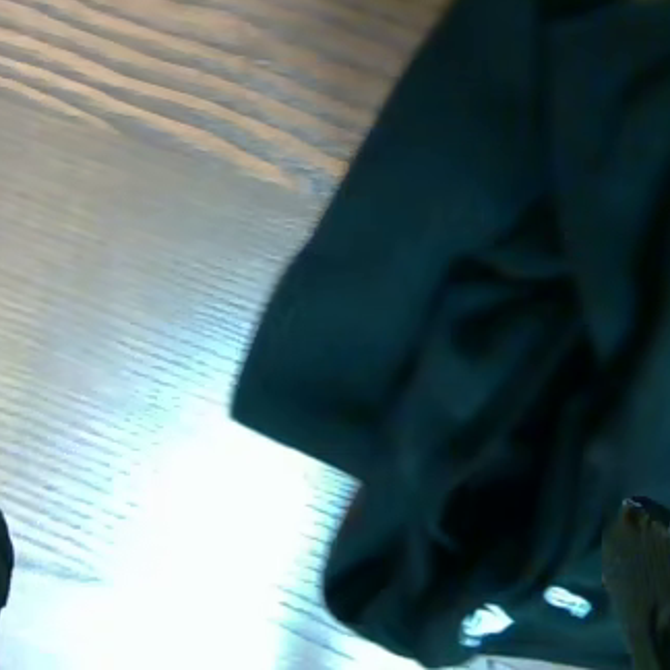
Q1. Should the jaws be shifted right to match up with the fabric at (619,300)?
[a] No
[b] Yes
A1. [b]

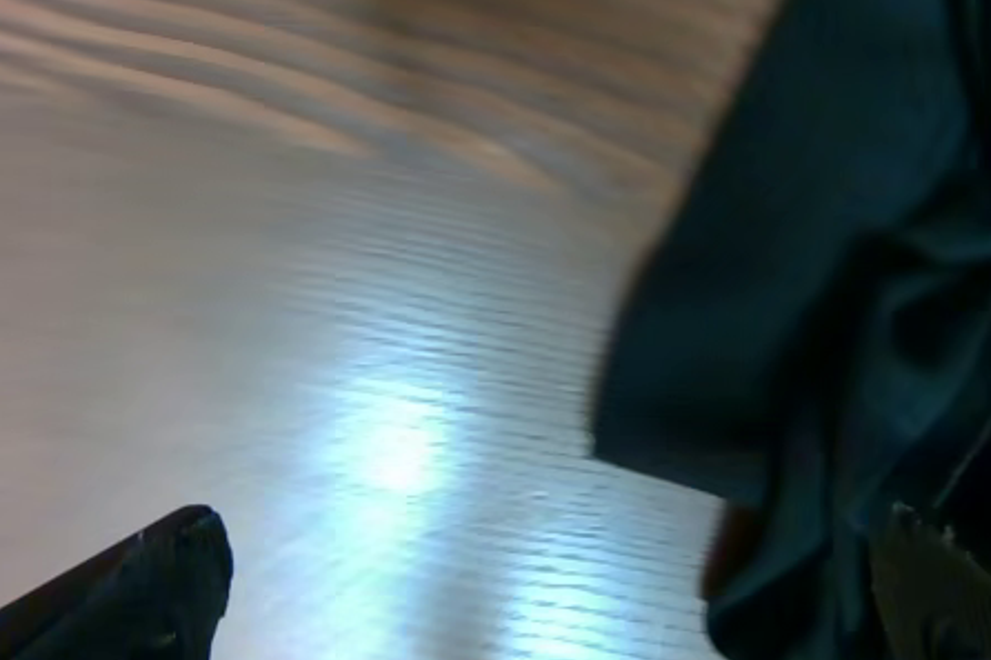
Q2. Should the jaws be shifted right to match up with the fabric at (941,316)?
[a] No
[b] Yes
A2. [b]

